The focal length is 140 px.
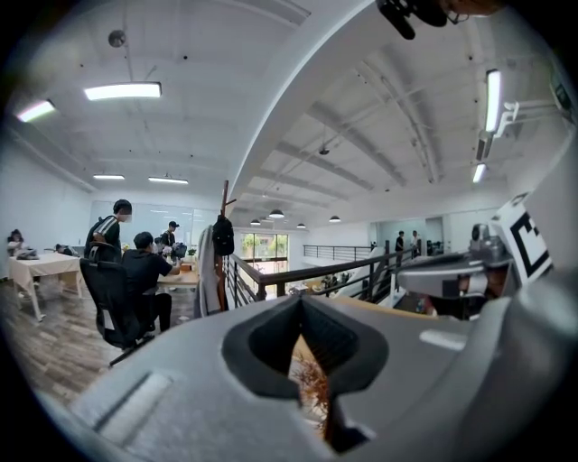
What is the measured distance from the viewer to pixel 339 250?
6186 millimetres

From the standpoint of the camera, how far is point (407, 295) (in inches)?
88.15

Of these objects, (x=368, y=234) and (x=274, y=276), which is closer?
(x=274, y=276)

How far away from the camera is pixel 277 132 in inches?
39.34

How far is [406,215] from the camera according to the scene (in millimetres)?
4649

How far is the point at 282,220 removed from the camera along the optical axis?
6539mm

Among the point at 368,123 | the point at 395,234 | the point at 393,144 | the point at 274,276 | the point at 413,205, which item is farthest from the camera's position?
the point at 395,234

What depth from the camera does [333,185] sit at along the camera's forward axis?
5.42 m

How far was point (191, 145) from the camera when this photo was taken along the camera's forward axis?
267.7 centimetres

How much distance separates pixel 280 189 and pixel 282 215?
1.47 m

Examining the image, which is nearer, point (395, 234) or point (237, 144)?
point (237, 144)

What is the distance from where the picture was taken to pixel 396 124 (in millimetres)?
1974

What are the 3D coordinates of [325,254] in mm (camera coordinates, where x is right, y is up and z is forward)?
(1567, -1248, 6304)

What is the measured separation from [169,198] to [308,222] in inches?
232.09

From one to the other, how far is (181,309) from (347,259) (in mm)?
6147

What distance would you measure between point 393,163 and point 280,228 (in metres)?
5.23

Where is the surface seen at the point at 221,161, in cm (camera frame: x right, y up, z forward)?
(-212.9, 204.0, 358.3)
